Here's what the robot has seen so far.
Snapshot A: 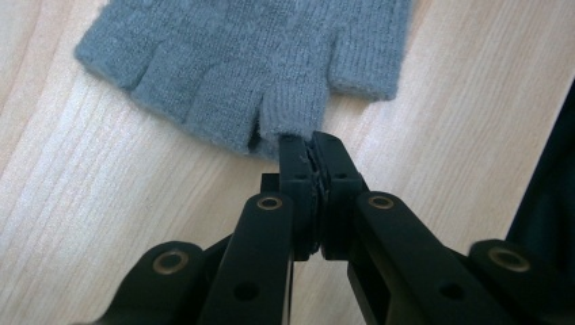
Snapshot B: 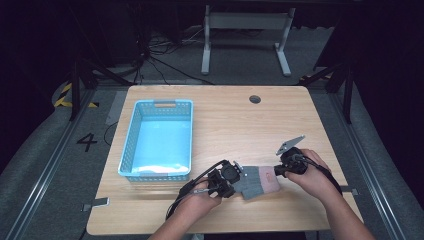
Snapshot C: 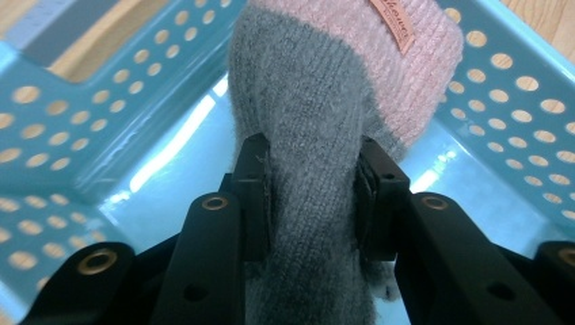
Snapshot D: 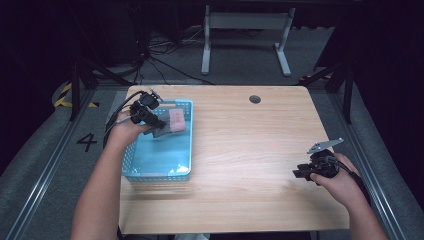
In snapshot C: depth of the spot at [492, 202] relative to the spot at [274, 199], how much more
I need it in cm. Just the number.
10.7

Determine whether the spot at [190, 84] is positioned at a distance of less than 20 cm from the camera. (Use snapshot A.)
yep

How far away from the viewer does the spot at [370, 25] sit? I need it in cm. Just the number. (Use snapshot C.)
9.8

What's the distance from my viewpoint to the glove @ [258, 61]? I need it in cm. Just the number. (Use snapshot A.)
11.9

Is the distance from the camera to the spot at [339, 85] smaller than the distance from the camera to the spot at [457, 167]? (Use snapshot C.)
yep

